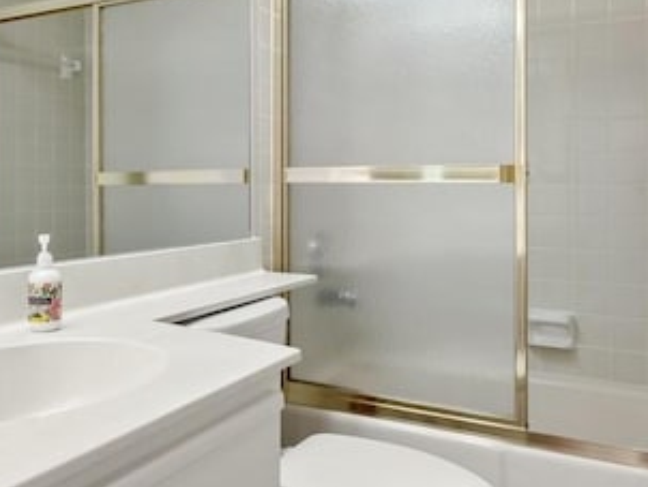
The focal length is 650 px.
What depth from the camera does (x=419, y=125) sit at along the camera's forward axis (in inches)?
77.0

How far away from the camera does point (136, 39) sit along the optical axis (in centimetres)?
160

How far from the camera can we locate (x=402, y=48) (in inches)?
77.5

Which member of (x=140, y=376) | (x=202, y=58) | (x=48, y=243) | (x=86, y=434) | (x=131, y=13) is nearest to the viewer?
(x=86, y=434)

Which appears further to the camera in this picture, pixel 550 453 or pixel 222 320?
pixel 550 453

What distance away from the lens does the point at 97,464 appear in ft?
2.22

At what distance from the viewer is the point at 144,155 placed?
165cm

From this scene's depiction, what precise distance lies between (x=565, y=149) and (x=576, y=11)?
52cm

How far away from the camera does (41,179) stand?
4.30ft

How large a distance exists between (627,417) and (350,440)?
1.26 meters

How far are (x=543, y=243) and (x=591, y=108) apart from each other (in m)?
0.54

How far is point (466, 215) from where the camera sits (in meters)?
1.92

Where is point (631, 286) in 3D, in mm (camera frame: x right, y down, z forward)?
(1107, 144, 2510)

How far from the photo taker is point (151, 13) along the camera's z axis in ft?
5.41

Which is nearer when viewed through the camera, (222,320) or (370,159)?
(222,320)

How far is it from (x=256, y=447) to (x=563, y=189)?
77.4 inches

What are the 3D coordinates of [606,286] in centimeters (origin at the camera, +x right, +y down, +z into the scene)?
(103, 15, 254)

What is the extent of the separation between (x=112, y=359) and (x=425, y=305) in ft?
3.72

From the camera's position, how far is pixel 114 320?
127 centimetres

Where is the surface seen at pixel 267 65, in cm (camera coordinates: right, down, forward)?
(-19, -59, 207)

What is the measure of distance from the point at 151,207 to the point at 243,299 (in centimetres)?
34

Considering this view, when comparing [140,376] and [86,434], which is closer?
[86,434]

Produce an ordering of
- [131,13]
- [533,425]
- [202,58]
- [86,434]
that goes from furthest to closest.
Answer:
[533,425]
[202,58]
[131,13]
[86,434]
